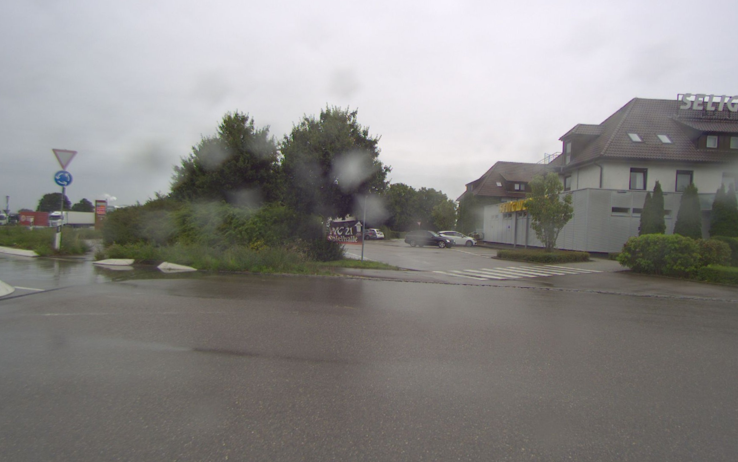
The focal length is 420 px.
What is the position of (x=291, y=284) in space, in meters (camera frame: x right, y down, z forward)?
(-2.53, 1.66, 13.60)

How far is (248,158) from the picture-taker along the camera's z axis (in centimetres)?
1989

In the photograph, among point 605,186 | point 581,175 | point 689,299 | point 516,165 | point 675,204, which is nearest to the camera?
point 689,299

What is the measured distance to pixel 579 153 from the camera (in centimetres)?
3234

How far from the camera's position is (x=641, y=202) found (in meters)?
22.0

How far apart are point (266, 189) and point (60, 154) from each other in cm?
836

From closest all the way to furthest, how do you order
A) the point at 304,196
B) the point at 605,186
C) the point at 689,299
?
the point at 689,299 → the point at 304,196 → the point at 605,186

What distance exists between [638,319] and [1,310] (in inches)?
435

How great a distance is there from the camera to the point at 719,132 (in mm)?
30026

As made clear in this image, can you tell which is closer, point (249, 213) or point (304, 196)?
point (304, 196)

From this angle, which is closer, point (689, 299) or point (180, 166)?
point (689, 299)

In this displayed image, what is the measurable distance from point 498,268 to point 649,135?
76.0ft

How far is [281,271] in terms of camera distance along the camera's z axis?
1263cm

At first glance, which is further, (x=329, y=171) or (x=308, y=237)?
(x=308, y=237)

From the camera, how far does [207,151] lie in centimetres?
1996

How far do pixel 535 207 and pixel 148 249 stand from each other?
1724 centimetres

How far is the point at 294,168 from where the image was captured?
1609 centimetres

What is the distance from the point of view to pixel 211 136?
20864 mm

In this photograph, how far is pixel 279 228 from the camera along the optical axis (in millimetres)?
18241

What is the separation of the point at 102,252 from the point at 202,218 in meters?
5.33

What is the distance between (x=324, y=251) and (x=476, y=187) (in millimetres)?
47232

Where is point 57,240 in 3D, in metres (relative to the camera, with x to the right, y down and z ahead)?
(-11.64, 0.34, 15.49)

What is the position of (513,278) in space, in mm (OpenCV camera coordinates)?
(4329, 1380, 12661)
